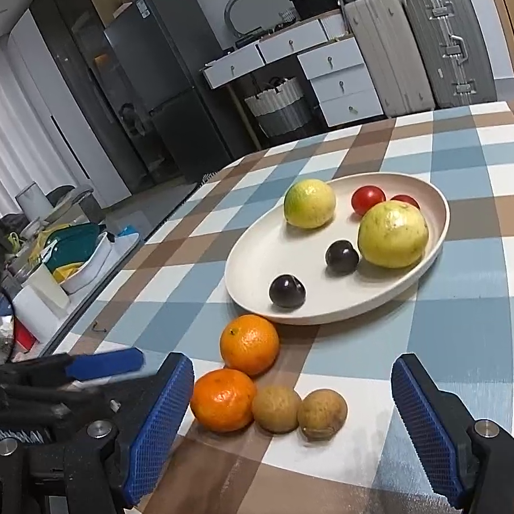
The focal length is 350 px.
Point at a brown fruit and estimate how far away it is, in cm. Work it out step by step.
Position in the image: (322, 413)
Edge pixels: (297, 415), (347, 415)
Size in the image = 347 - 297 = 50 px
True size ≈ 2.5 cm
Depth = focal length * true size / size in the image = 350 * 2.5 / 50 = 17.5 cm
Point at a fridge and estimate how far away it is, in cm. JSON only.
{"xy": [157, 78], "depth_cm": 199.0}
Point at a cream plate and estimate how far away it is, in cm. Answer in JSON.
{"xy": [259, 253], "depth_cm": 34.2}
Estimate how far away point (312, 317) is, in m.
0.22
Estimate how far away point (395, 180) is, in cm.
32.2
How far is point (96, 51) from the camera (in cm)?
207.0
